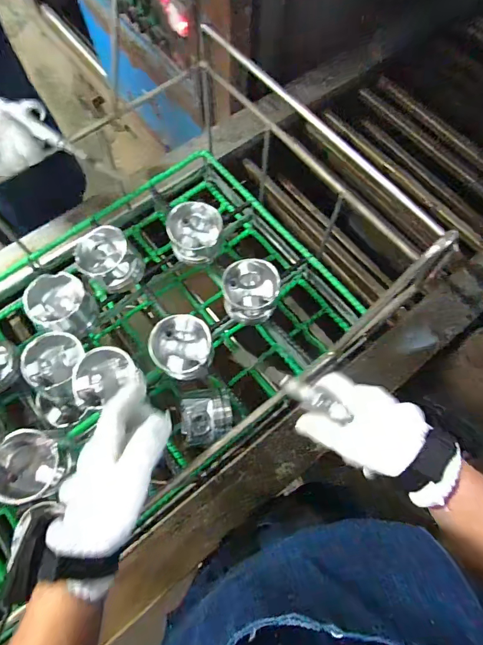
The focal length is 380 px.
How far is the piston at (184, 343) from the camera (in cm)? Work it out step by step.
Edges: (181, 314), (181, 381)
Actual span ≈ 9.9 cm
Span in pixels = 381 - 314 = 67 px
Depth = focal length × actual span / span in pixels = 380 × 9.9 / 67 = 56.1 cm
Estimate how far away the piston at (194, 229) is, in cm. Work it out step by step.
Edges: (194, 201), (194, 264)
Actual span ≈ 10.6 cm
Span in pixels = 264 - 201 = 63 px
Depth = focal length × actual span / span in pixels = 380 × 10.6 / 63 = 63.9 cm
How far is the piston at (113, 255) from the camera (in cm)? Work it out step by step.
Edges: (87, 234), (130, 289)
Actual span ≈ 11.9 cm
Span in pixels = √((130 - 87)² + (289 - 234)²) = 70 px
Depth = focal length × actual span / span in pixels = 380 × 11.9 / 70 = 64.6 cm
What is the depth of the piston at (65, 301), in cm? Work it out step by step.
Edges: (22, 305), (98, 305)
Actual span ≈ 11.8 cm
Span in pixels = 98 - 22 = 76 px
Depth = focal length × actual span / span in pixels = 380 × 11.8 / 76 = 59.0 cm
